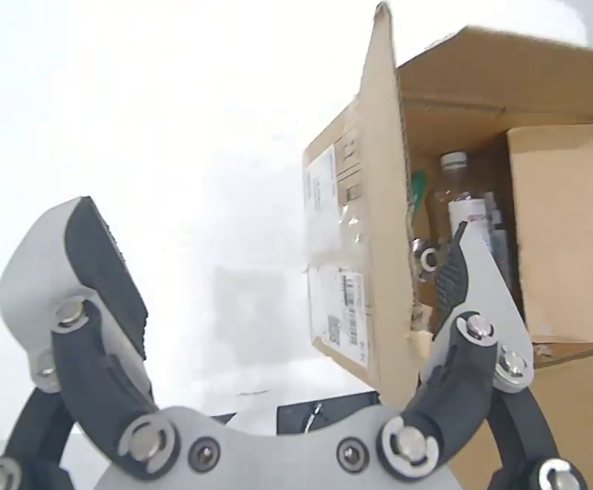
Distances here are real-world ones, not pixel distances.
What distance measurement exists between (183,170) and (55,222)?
316 mm

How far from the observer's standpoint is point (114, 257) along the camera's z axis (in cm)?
10.2

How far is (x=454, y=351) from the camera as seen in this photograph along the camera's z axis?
0.252 ft

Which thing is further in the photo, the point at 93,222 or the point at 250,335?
the point at 250,335

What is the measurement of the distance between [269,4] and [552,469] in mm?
495

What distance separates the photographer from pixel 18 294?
7.5 centimetres

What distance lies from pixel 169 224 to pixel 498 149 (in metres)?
0.385

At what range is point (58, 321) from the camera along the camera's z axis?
0.072m

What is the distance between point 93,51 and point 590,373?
58.7 cm

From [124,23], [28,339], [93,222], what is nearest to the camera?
[28,339]

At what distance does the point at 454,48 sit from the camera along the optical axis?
7.64 inches

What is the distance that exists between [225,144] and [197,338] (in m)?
0.220

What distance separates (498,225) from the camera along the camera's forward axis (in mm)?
406

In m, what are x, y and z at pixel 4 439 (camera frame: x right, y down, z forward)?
(-0.284, 0.190, 0.329)

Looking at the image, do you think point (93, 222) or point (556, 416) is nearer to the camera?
point (93, 222)

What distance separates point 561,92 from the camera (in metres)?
0.265

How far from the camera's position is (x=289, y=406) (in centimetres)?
41.6

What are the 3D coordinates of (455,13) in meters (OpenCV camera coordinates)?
(0.243, -0.350, 0.496)

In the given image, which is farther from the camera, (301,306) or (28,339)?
(301,306)

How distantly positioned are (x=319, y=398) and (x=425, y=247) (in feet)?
0.709

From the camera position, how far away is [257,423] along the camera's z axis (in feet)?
1.332

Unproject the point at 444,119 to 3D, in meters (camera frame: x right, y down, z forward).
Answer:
(0.134, -0.113, 0.308)

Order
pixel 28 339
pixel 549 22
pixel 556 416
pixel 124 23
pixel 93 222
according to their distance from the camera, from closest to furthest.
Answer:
pixel 28 339 → pixel 93 222 → pixel 556 416 → pixel 124 23 → pixel 549 22
